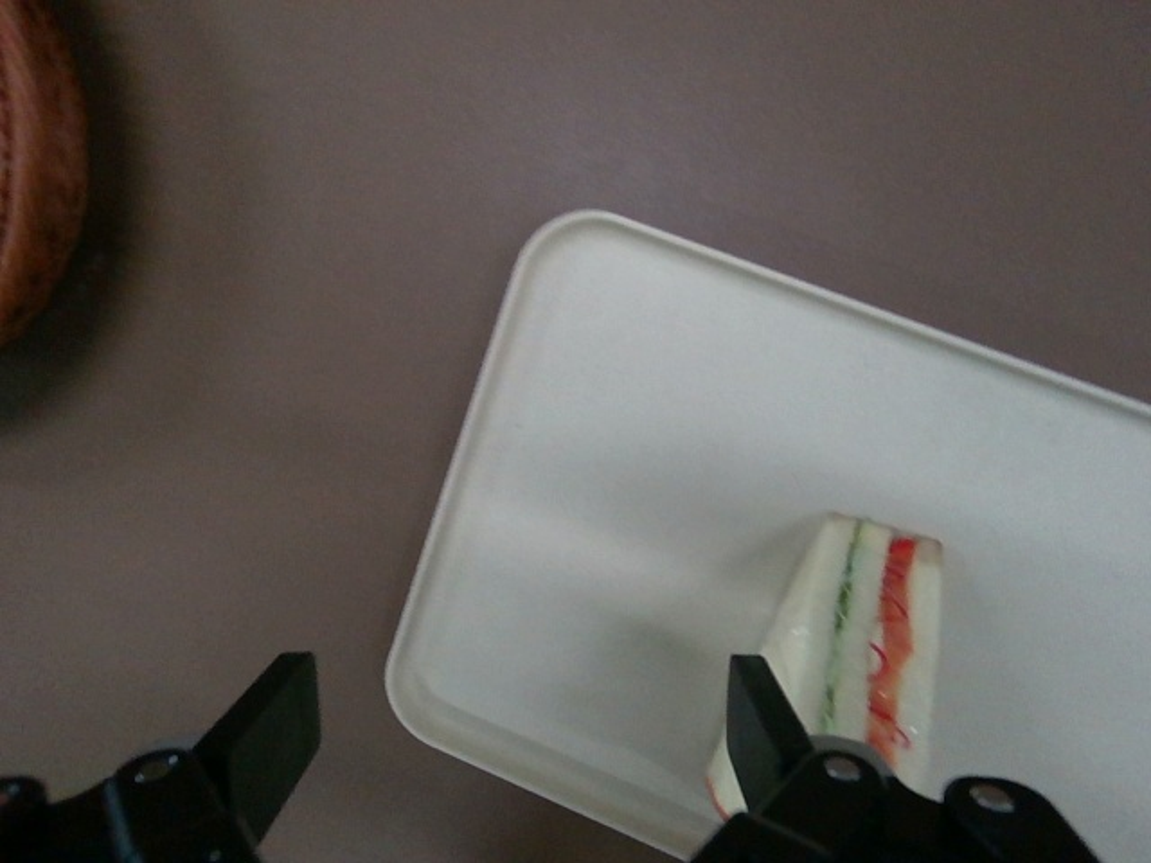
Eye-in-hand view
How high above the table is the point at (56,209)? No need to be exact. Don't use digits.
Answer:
five centimetres
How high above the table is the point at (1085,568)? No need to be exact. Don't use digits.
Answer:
zero centimetres
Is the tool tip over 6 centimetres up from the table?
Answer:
yes
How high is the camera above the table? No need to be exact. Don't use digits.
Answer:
thirty-one centimetres
